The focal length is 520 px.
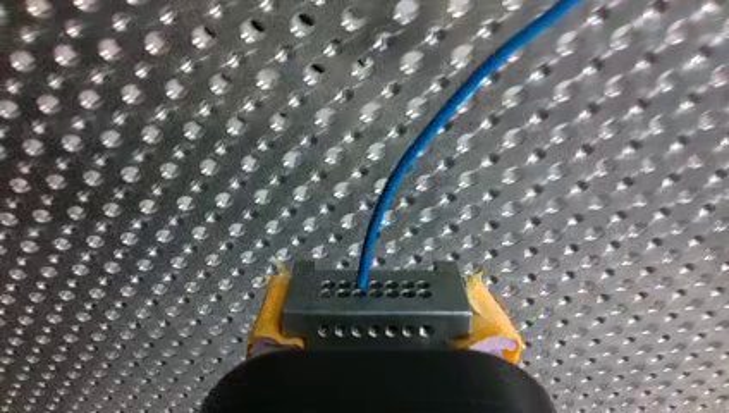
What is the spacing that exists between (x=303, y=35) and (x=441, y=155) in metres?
0.079

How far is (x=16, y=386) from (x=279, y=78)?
12.97 inches

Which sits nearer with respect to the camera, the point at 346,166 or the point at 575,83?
the point at 575,83

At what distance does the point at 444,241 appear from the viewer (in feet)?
0.881

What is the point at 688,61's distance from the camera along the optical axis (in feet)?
0.662

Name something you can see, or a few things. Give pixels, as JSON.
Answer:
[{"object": "blue cable", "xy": [370, 250]}]

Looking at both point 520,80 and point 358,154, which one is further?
point 358,154

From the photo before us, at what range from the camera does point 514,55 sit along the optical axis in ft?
0.666

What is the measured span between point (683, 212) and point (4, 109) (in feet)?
1.044

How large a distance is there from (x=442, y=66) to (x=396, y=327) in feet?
0.435

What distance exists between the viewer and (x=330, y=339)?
110 millimetres

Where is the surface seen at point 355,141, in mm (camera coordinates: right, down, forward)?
(-5, -36, 233)

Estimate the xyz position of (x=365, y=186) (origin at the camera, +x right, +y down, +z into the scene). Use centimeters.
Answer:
(-0.1, -1.7, 24.9)

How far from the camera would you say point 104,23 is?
205 millimetres

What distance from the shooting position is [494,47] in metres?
0.203

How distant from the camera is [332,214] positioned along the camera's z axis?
260 millimetres

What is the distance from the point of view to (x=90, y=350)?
348 mm
